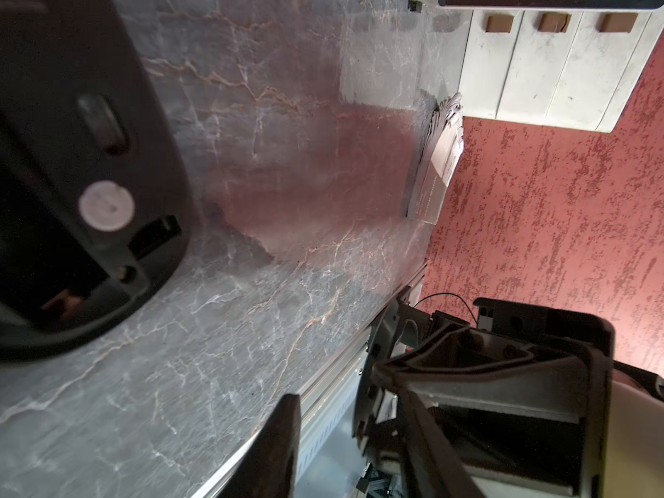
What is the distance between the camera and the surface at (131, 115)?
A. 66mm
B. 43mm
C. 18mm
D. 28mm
A
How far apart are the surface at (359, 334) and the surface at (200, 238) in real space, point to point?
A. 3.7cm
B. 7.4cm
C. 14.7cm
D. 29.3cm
D
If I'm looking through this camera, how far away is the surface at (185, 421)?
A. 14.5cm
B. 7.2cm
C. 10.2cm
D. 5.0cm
A
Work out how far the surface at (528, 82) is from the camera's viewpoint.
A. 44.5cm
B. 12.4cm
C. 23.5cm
A
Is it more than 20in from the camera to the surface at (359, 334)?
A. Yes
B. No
B
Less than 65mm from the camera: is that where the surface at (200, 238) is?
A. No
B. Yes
A
